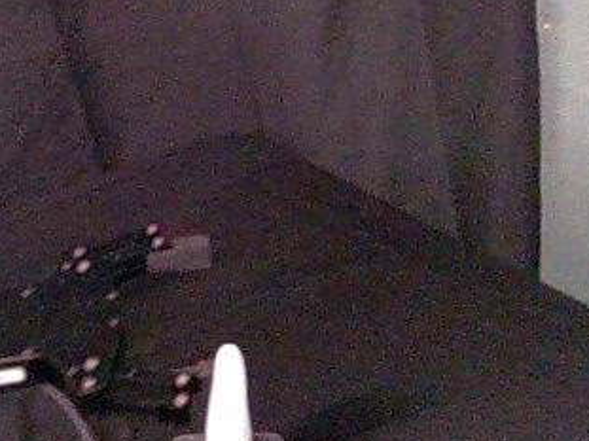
The surface at column 377, row 368 sits 48.5 cm from the camera.
Seen from the camera, the surface at column 516, row 248 lies at a depth of 94.6 cm.
Between the surface at column 36, row 339 and the surface at column 296, row 199, the lens is nearest to the surface at column 36, row 339.
From the viewpoint of this photo, the surface at column 588, row 409 is 43.7 cm away.
The surface at column 296, row 199 and the surface at column 510, row 209 are 32.7 cm apart.
The distance from the camera to the surface at column 542, row 106 is 88.2 cm.
Looking through the camera, the surface at column 510, row 209 is about 91.5 cm away.
